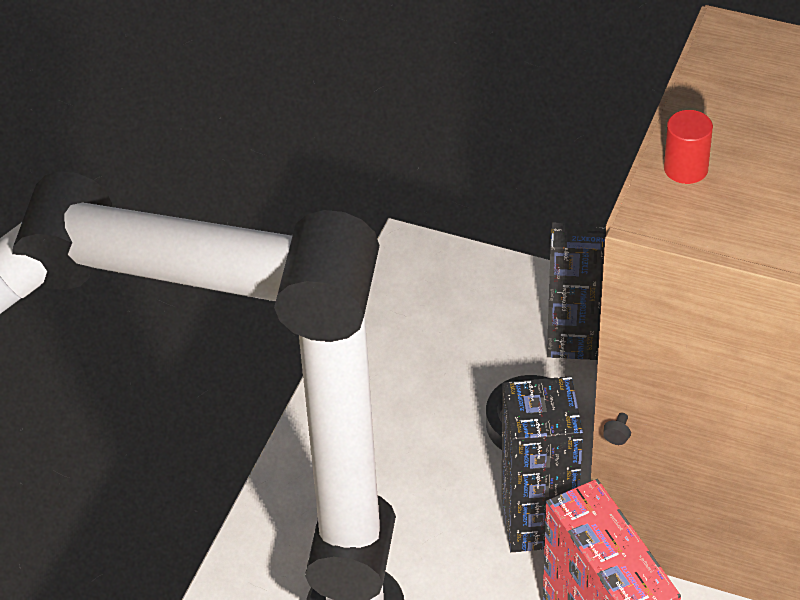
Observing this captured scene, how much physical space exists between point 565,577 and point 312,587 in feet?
0.828

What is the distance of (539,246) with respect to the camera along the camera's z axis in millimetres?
3705

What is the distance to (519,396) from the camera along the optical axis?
227.5cm

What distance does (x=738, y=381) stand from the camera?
6.868 feet

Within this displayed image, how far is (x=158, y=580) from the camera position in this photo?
3.275 m

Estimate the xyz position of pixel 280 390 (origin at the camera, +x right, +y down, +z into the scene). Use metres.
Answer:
(-0.188, 0.143, 3.512)

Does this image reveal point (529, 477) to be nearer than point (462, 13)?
Yes

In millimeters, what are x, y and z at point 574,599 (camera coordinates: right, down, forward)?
(174, 298, 2222)

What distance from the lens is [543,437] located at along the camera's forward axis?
2.242 m

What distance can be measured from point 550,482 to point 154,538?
3.820ft

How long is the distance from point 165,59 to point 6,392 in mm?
803

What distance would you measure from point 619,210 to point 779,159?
165 millimetres

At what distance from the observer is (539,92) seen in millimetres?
3956

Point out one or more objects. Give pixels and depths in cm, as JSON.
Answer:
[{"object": "cylinder", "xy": [688, 146], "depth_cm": 202.4}]

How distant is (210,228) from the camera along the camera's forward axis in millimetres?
2010

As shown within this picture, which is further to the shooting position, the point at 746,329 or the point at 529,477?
the point at 529,477

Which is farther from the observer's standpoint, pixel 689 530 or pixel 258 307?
pixel 258 307

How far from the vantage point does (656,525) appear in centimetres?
230.1
